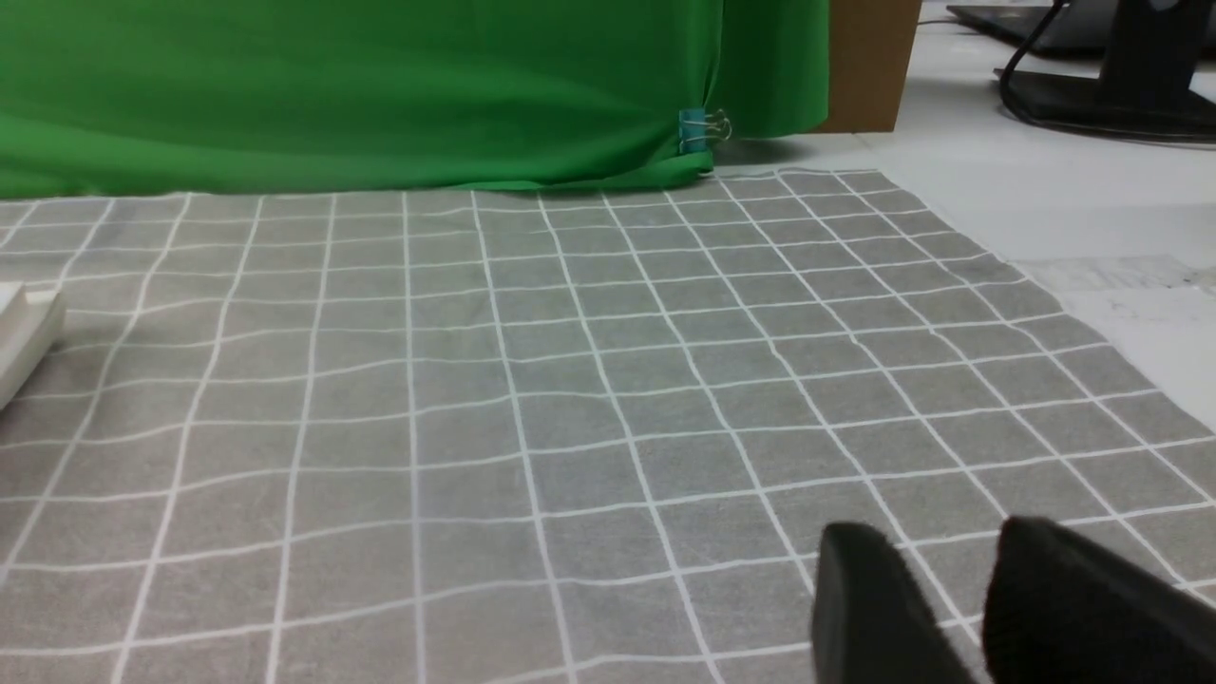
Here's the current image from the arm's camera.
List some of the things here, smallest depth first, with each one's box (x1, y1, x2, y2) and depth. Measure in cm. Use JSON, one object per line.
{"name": "white plastic object", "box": [0, 282, 66, 408], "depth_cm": 39.6}
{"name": "green cloth", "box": [0, 0, 826, 198], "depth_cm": 56.9}
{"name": "brown cardboard box", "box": [812, 0, 922, 133], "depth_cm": 68.6}
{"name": "black monitor stand", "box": [1008, 0, 1216, 137], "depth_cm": 72.3}

